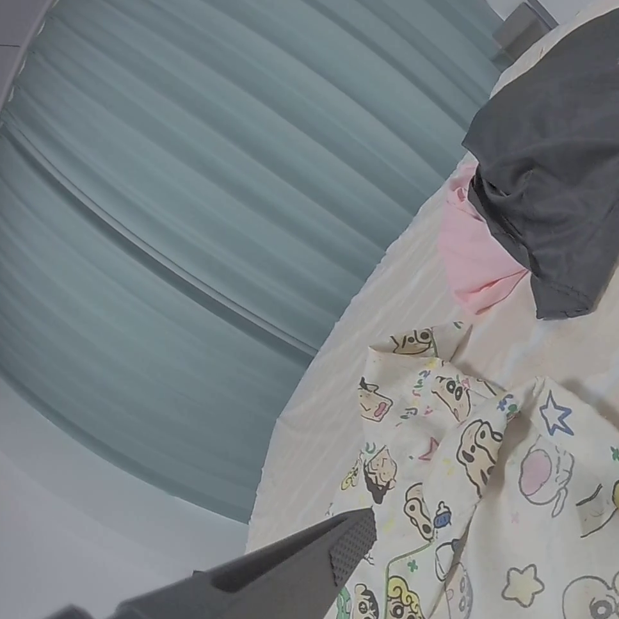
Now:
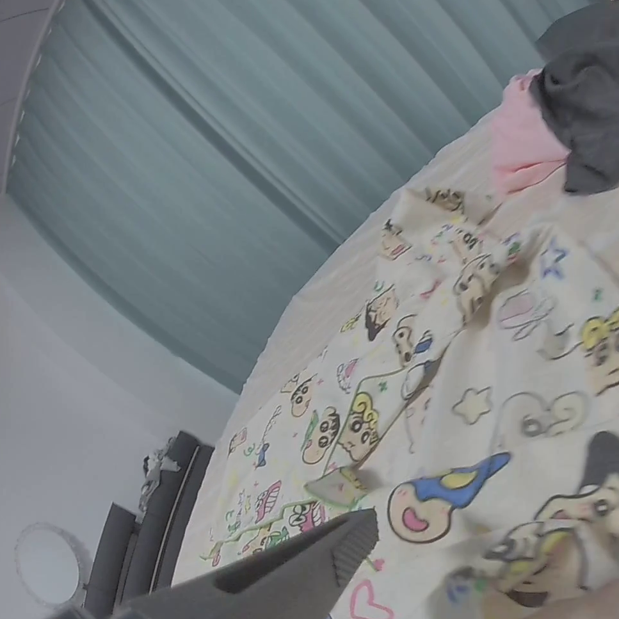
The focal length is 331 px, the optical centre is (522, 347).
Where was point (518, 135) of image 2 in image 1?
[471, 250]
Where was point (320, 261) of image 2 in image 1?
[296, 377]
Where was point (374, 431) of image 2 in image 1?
[418, 615]
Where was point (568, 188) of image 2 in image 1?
[541, 312]
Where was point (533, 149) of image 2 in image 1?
[490, 265]
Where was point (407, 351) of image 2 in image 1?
[424, 523]
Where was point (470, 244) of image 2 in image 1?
[456, 393]
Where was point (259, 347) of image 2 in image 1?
[253, 472]
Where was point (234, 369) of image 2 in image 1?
[235, 499]
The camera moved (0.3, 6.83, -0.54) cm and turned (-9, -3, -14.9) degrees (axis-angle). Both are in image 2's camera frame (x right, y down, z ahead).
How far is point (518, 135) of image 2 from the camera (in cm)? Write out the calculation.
Same point in image 1: (471, 250)
Lens distortion: too large to triangulate
Depth by eye: about 31.0 cm
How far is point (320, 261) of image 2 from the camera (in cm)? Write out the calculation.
Same point in image 1: (296, 377)
Lens distortion: too large to triangulate
Depth by eye: about 152.1 cm
